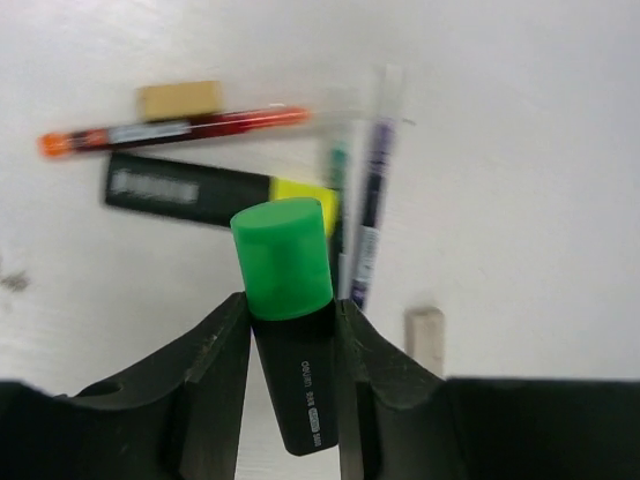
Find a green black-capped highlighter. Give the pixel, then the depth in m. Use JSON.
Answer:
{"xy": [287, 316], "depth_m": 0.130}

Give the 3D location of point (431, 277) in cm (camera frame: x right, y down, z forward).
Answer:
(6.6, 2.2, 26.9)

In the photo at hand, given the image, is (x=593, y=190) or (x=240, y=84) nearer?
(x=240, y=84)

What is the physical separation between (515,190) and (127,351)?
0.24 m

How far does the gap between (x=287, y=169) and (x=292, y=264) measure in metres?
0.11

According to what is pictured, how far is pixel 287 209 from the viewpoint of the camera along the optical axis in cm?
13.0

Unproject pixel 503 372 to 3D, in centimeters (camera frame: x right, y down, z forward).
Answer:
(12.3, 8.9, 30.4)

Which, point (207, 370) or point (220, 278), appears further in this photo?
point (220, 278)

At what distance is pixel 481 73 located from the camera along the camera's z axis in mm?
259

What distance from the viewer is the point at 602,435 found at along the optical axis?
3.2 cm

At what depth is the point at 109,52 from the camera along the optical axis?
188mm

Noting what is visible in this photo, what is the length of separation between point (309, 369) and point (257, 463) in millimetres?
138

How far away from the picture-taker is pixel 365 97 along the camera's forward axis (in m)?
0.23

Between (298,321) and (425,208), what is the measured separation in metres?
0.15

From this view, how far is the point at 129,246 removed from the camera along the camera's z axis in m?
0.20

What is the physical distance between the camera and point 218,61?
0.20 metres

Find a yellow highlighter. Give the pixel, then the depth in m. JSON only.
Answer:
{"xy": [214, 192], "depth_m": 0.200}

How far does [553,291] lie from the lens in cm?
30.9

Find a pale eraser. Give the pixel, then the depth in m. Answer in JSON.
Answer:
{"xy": [179, 99], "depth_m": 0.182}

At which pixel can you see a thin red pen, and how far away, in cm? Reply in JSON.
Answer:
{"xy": [173, 132], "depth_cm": 19.0}

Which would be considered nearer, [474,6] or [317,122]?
[317,122]
